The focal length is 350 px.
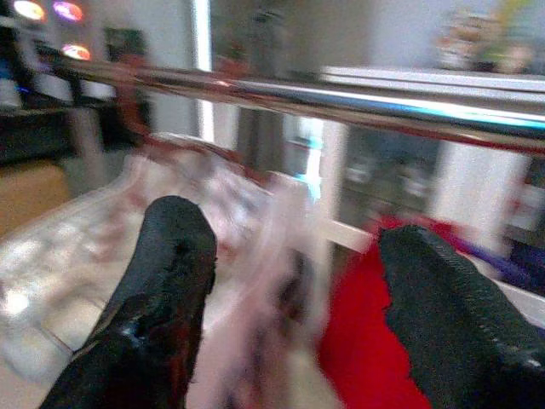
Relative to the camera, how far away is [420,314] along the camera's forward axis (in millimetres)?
77

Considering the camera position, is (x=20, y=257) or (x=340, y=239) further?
(x=340, y=239)

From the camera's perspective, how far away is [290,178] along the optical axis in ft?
1.20

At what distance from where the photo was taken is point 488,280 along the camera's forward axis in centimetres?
7.2

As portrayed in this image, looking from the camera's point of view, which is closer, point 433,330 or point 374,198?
point 433,330

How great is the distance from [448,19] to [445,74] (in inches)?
18.53

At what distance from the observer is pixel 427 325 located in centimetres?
7.4

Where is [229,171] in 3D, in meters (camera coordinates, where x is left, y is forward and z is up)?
(0.052, 0.408, 0.033)

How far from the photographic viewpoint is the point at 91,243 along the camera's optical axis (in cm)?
41.2

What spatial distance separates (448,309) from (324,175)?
32.41 inches

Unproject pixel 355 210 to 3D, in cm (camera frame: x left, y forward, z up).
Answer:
(-21.9, 91.3, -2.9)

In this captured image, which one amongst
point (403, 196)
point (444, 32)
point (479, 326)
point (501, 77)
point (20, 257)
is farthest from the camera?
point (444, 32)

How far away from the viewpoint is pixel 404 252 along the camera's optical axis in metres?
0.09

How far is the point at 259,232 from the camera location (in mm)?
330

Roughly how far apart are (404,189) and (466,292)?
0.83 meters

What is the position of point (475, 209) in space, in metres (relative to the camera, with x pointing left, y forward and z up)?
(-0.400, 0.675, -0.019)

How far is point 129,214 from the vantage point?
42.7 centimetres

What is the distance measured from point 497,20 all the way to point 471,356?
3.873 ft

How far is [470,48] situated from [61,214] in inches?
44.03

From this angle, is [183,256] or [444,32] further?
[444,32]

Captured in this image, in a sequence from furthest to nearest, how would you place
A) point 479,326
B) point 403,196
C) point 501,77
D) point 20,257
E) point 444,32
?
point 444,32, point 403,196, point 501,77, point 20,257, point 479,326

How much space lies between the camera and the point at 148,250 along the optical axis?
74mm
